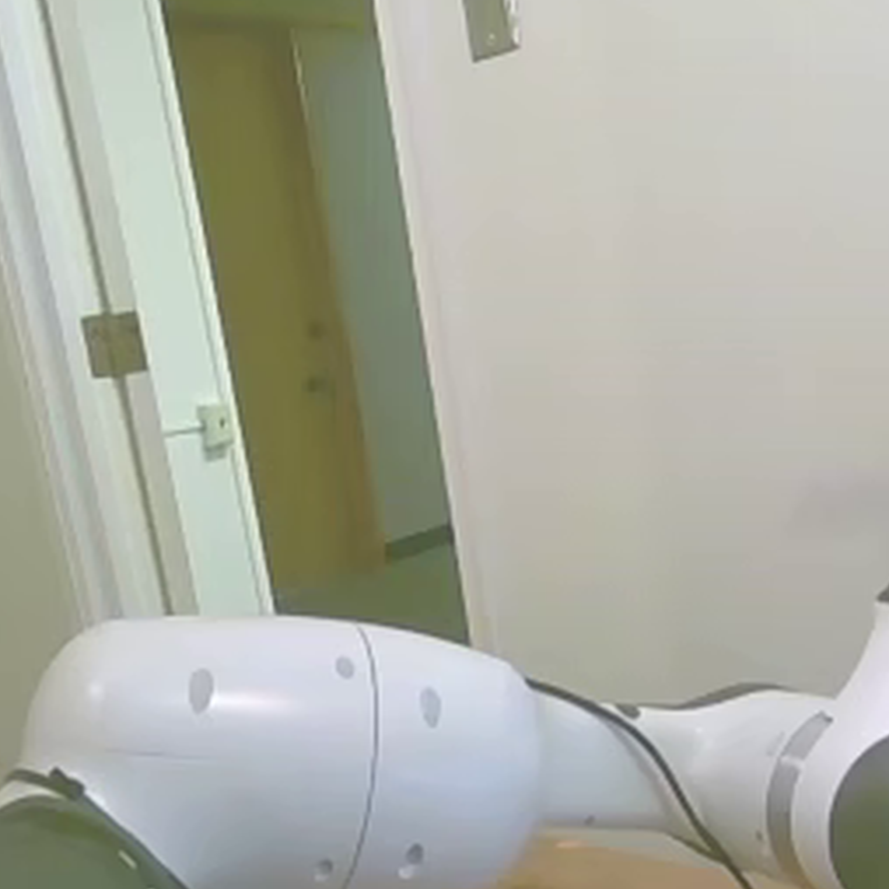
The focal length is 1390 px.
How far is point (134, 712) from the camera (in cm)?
45.3
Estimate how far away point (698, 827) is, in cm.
68.5
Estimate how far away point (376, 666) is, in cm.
50.0
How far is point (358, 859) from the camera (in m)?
0.492
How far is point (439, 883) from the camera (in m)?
0.502
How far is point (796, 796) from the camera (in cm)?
61.4
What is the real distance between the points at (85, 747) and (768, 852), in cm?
32.2
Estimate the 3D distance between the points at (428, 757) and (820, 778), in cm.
20.2
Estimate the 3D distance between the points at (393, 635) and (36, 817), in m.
0.142
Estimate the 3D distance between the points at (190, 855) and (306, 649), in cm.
8.1
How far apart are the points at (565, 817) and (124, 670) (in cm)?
24.7
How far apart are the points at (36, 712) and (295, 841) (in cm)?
9.8
